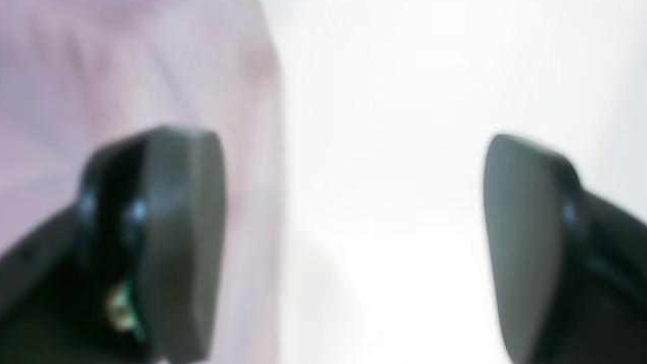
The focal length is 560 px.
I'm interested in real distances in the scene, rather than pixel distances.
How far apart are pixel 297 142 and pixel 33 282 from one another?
0.115m

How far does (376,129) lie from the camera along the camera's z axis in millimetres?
186

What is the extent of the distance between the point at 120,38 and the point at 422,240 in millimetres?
115

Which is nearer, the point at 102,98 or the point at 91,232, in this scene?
the point at 91,232

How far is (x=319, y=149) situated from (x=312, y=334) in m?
0.063

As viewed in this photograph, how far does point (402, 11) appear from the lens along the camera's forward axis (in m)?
0.183

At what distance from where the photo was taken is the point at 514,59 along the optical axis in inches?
7.64

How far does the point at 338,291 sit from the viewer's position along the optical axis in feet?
0.623

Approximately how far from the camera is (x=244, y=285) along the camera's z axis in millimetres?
182

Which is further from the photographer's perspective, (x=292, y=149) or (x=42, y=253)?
(x=292, y=149)

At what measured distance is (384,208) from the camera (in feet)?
0.623

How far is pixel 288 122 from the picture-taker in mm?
179

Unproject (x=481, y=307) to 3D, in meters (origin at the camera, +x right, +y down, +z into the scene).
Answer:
(0.059, 0.047, 0.203)

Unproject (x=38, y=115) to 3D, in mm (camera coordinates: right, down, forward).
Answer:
(-80, -19, 163)

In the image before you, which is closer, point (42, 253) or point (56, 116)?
point (42, 253)

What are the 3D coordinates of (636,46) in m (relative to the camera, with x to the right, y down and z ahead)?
(0.116, -0.050, 0.204)

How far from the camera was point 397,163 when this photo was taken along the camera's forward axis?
18.9 cm

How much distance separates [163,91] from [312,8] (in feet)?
0.170

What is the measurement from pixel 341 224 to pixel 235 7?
0.246 ft

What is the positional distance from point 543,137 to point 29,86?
16.6 centimetres

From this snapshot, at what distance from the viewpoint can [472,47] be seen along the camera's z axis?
0.190 meters
